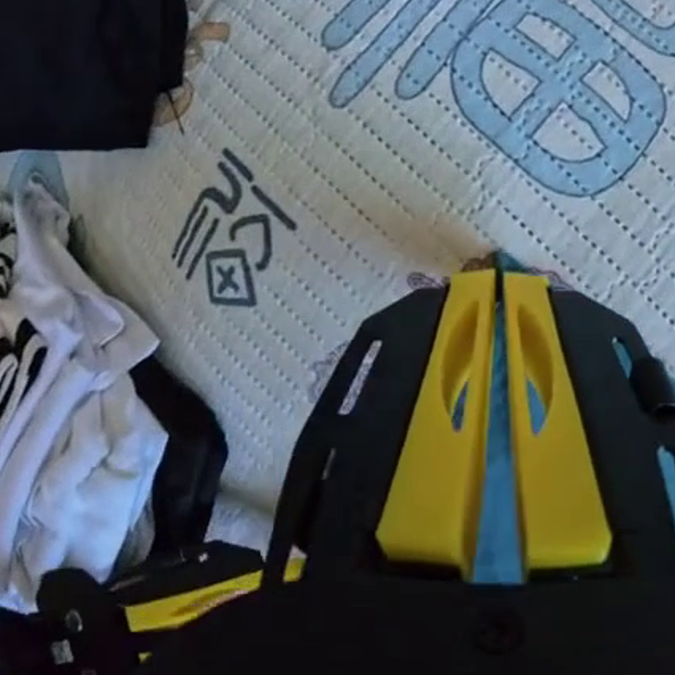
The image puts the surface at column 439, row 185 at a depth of 14.2 centimetres.
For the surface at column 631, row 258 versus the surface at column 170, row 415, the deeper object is the surface at column 170, row 415.
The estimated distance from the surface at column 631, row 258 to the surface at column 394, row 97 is 10.0 centimetres.
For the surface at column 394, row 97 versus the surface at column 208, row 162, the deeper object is the surface at column 208, row 162.
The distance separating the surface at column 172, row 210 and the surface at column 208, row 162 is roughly 2.8 centimetres.
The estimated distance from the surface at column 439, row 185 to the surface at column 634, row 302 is 7.9 centimetres.
